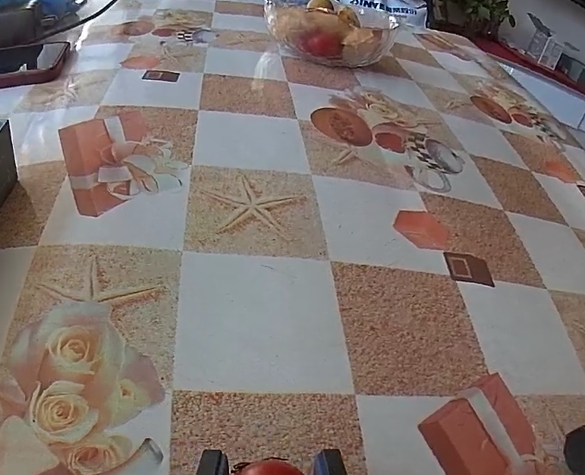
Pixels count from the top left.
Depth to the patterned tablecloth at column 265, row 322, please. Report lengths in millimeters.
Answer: In camera coordinates, the patterned tablecloth at column 265, row 322 has a depth of 172 mm.
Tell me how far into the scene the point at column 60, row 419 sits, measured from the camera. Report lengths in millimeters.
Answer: The point at column 60, row 419 is at a depth of 126 mm.
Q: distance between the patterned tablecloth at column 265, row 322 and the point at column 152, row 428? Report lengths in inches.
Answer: In the real scene, the patterned tablecloth at column 265, row 322 and the point at column 152, row 428 are separated by 2.3 in, point to point.
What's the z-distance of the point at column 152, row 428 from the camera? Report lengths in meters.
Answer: The point at column 152, row 428 is at a depth of 0.131 m.
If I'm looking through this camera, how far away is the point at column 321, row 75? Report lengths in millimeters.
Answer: The point at column 321, row 75 has a depth from the camera of 377 mm.
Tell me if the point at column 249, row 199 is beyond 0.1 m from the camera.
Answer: yes
